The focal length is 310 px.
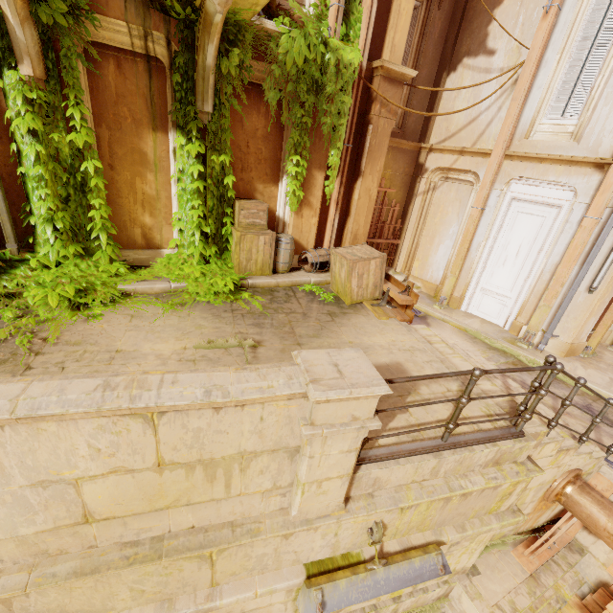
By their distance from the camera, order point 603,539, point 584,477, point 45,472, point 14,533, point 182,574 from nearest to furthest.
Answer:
point 45,472, point 14,533, point 182,574, point 603,539, point 584,477

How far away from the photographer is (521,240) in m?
8.39

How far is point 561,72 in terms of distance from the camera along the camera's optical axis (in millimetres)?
7355

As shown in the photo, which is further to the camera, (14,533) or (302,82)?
(302,82)

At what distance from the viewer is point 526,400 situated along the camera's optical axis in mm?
3631

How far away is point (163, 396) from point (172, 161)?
5317mm

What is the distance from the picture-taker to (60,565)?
2.29 m

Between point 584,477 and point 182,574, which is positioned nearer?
point 182,574

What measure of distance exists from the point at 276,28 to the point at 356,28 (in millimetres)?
1861

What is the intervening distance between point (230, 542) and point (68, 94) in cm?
634

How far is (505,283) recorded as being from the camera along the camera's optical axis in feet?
29.1

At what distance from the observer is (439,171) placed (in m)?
9.62

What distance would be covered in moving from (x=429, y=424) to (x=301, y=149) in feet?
18.6

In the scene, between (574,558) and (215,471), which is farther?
(574,558)

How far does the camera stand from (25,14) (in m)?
3.91

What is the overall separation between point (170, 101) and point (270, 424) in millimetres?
5823

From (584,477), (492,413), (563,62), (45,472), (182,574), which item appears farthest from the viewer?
(563,62)

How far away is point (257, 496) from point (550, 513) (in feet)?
19.2

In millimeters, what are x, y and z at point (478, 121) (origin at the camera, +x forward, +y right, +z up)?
(8594, 4821, 5197)

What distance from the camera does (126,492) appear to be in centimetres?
222

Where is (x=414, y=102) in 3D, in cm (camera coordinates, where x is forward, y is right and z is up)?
(918, 323, 612)

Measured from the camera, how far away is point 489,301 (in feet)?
30.5

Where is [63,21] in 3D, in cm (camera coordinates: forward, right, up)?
(418, -331, 388)
